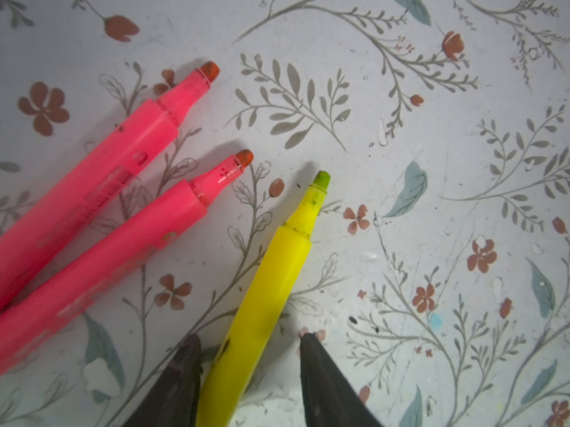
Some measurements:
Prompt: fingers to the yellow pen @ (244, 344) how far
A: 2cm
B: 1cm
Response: B: 1cm

